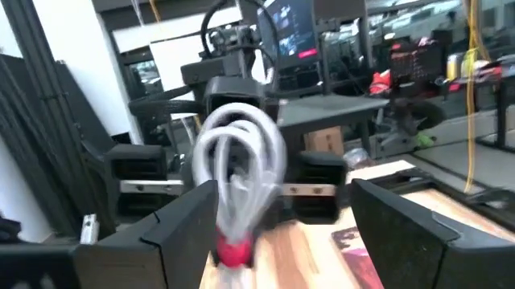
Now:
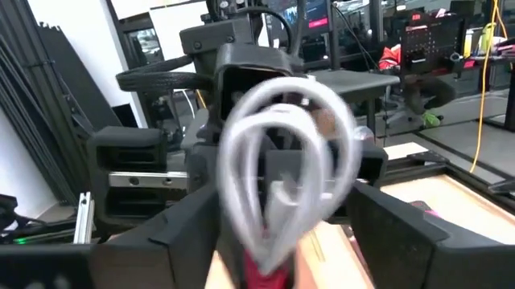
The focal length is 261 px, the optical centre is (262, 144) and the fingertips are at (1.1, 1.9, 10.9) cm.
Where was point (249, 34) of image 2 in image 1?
[239, 67]
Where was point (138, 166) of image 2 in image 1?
[143, 176]
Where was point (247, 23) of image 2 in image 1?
[237, 58]
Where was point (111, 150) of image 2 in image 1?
[122, 163]
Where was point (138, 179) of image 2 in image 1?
[144, 186]
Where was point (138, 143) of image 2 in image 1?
[143, 156]
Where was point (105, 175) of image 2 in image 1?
[116, 183]
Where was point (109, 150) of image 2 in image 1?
[120, 163]
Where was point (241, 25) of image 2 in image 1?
[229, 61]
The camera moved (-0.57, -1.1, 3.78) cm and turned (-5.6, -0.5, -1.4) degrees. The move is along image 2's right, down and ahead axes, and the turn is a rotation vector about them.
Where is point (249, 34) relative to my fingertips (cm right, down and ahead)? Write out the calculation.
Match in image 1: (239, 67)
Lens distortion: small
Without the rotation = (239, 67) rotated by (5.6, 0.5, 1.4) degrees = (243, 38)
Parallax in x = 243 − 249 = -6 px, too small to triangulate
Estimated depth ≈ 20.6 cm
Right of the camera = (x − centre x) × depth / focal length = (249 − 262) × 20.6 / 261 = -1.0 cm
Down from the camera = (y − centre y) × depth / focal length = (34 − 144) × 20.6 / 261 = -8.7 cm
Offset = (right, down, depth) − fingertips = (-1.0, -8.7, 20.6) − (1.1, 1.9, 10.9) = (-2.1, -10.6, 9.7) cm
Between the fingers? no
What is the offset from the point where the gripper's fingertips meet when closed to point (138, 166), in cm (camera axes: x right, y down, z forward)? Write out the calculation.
Match in image 1: (143, 176)
Lens distortion: small
Without the rotation = (143, 176) rotated by (5.6, 0.5, 1.4) degrees = (146, 147)
Parallax in y = 147 − 166 = -19 px
Pixels from centre = 147 − 144 = 3 px
Depth = (focal length × move down − pixels from centre × move ahead) / parallax = (261 × (-1.1) − 3 × 3.78) / (-19) = (-287.1 − 11.34) / (-19) = -298.44 / (-19) = 15.7 cm
Right of the camera = (x − centre x) × depth / focal length = (138 − 262) × 15.7 / 261 = -7.5 cm
Down from the camera = (y − centre y) × depth / focal length = (166 − 144) × 15.7 / 261 = 1.3 cm
Offset = (right, down, depth) − fingertips = (-7.5, 1.3, 15.7) − (1.1, 1.9, 10.9) = (-8.6, -0.6, 4.8) cm
Between the fingers? no
